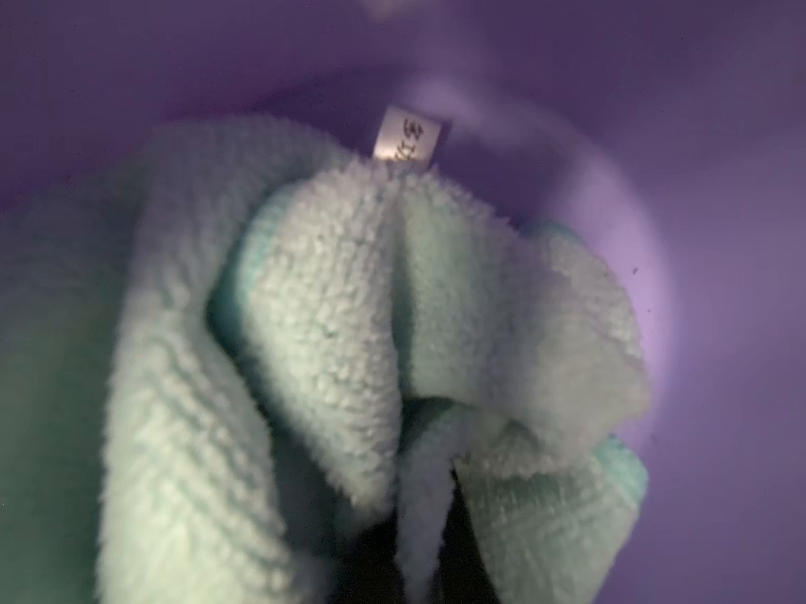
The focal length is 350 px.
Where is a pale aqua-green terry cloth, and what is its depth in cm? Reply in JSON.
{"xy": [350, 342], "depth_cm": 6.2}
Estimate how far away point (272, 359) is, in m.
0.062
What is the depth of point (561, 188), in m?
0.105
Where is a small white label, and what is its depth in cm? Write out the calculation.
Location: (409, 133)
Endpoints: (379, 130), (434, 148)
Span in the image = sqrt((434 - 379)**2 + (148 - 130)**2) = 58 px
Real span ~ 1.5 cm
Distance = focal length * real span / span in the image = 350 * 1.5 / 58 = 9.1 cm
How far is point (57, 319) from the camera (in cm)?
6.0
